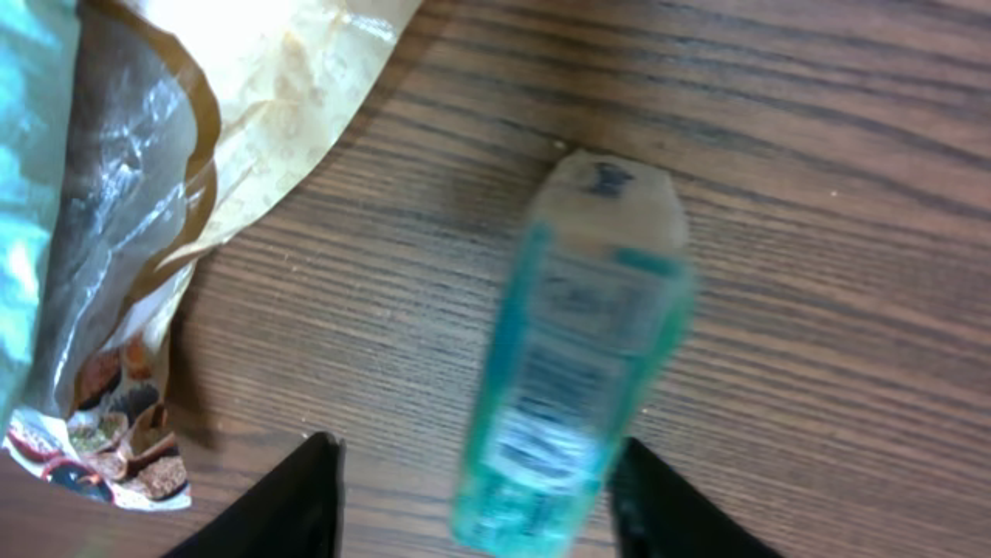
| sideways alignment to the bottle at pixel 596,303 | right 1.5 centimetres |
